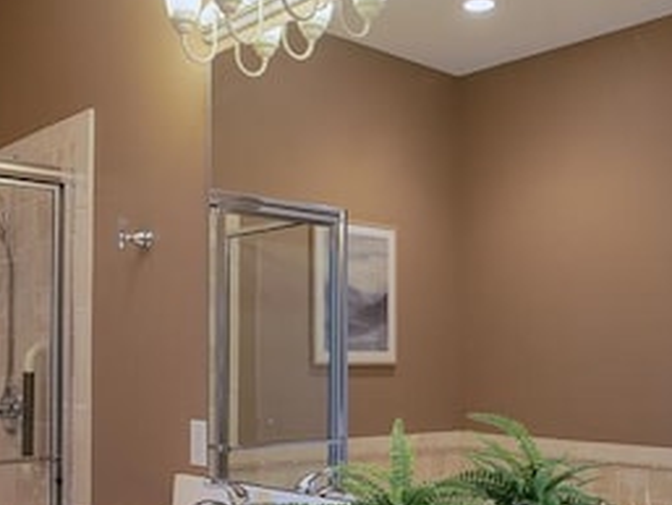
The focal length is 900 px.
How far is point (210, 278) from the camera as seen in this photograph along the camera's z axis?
2.22 metres

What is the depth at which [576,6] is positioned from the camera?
164 cm

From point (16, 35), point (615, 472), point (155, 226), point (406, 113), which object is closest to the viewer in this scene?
point (615, 472)

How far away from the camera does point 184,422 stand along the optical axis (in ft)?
7.38

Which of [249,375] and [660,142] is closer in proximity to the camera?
[660,142]

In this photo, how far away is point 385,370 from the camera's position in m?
1.84

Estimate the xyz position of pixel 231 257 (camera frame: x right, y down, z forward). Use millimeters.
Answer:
(-257, 17, 2195)

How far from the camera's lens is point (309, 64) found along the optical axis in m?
2.07

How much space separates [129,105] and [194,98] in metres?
0.32

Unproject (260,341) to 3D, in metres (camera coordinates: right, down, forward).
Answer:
(-0.18, 0.21, 2.13)

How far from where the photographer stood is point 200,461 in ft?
7.23

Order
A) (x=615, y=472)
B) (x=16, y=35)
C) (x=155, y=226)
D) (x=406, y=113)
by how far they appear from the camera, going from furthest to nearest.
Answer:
1. (x=16, y=35)
2. (x=155, y=226)
3. (x=406, y=113)
4. (x=615, y=472)

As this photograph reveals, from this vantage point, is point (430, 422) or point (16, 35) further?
point (16, 35)

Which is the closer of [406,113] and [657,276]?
[657,276]

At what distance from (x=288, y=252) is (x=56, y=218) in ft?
3.34

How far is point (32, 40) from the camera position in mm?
2972

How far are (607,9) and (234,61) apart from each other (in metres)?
0.93

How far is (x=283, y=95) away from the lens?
2.11 m

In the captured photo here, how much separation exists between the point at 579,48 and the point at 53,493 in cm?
195

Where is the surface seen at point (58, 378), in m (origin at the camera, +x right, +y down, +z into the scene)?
(-0.85, 0.39, 2.69)

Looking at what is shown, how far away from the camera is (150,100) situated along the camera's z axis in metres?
2.45

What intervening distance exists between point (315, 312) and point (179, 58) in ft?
2.64

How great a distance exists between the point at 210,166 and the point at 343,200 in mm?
444
